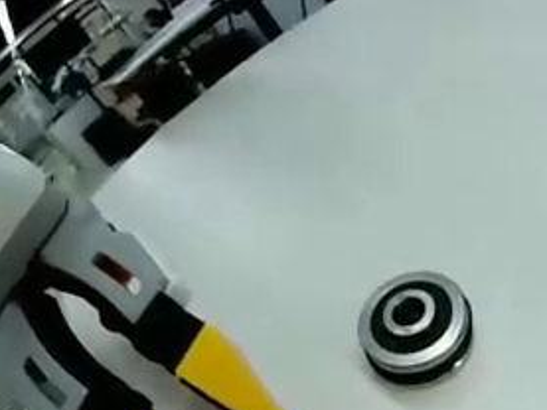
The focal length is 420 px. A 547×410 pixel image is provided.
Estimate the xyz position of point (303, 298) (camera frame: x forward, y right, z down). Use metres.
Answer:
(0.201, 0.015, 0.046)

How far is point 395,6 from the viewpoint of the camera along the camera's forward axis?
478mm

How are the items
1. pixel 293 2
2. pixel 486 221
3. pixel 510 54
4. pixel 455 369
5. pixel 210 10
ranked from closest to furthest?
pixel 455 369, pixel 486 221, pixel 510 54, pixel 210 10, pixel 293 2

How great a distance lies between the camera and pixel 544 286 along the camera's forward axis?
13.6 centimetres

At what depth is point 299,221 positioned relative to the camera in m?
0.249

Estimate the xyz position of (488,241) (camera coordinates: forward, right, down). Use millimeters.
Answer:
(166, 94, 13)

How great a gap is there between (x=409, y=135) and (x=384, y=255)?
9.8 centimetres

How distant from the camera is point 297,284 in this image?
21.1 centimetres

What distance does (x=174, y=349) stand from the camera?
0.437 ft

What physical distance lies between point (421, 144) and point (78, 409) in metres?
0.225

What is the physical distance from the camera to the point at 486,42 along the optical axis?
0.980 feet

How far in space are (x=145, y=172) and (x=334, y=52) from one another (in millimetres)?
259

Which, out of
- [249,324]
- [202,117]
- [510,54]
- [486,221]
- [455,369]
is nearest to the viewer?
[455,369]

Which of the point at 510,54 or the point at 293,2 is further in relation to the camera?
the point at 293,2

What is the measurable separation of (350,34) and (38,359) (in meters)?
0.465

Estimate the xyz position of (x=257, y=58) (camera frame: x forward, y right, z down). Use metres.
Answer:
(0.602, -0.024, -0.222)

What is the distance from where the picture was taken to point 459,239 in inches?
6.94

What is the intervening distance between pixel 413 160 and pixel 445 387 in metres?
0.140

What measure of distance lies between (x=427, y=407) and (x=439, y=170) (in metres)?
0.132

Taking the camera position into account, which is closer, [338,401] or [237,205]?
[338,401]

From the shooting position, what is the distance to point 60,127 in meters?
2.918

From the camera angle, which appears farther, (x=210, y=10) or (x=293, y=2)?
(x=293, y=2)

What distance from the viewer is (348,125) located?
0.304 meters
